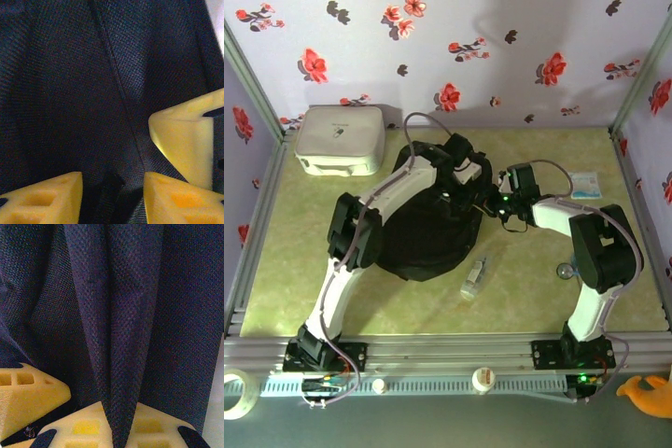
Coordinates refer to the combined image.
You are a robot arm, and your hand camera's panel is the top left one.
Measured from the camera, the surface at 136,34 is 9 cm away.
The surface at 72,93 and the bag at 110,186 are 5 cm apart.
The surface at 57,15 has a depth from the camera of 8 cm.
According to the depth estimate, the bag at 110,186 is 10 cm from the camera.
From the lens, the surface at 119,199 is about 10 cm away.
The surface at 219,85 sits 9 cm from the camera.
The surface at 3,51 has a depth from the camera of 7 cm.
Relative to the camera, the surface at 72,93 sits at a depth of 9 cm.
